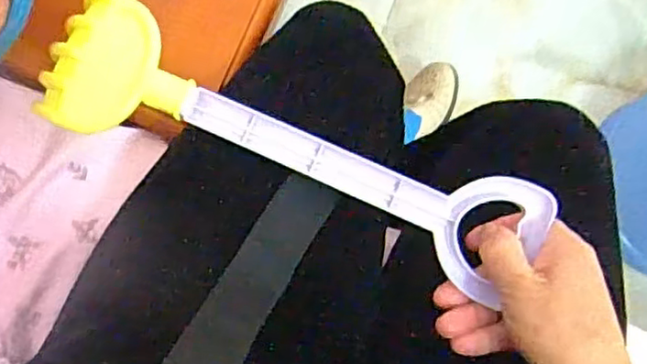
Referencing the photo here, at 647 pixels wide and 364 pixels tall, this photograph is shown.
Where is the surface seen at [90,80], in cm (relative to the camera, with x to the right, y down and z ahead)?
(-13.7, -6.0, 37.6)

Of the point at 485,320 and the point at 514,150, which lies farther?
the point at 514,150

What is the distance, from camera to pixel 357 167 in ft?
1.259

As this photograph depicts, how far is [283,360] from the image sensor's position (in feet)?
1.040

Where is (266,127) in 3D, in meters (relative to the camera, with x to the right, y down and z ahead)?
(-0.034, -0.032, 0.387)

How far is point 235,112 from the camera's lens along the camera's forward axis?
389 mm

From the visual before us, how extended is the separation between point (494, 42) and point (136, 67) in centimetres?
82.9

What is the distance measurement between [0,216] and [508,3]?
931 millimetres

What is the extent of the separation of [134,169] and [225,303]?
0.540 feet

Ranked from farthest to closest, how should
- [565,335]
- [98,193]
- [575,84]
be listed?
[575,84]
[98,193]
[565,335]

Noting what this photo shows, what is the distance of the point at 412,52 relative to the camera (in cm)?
106.5

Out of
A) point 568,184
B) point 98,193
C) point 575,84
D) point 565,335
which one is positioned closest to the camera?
point 565,335

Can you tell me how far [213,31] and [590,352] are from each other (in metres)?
0.323

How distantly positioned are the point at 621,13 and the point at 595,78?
0.510ft

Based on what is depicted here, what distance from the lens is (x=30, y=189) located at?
1.364 ft

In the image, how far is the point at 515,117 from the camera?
516mm

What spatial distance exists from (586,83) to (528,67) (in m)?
0.110

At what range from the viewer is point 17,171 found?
0.417m

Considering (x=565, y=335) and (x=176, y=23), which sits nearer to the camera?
(x=565, y=335)

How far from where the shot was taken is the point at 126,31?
0.382 meters

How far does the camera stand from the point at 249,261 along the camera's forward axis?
34.5 cm

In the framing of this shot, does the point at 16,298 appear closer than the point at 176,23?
Yes

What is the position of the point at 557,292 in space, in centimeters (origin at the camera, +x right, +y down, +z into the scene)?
(12.1, 5.8, 34.3)
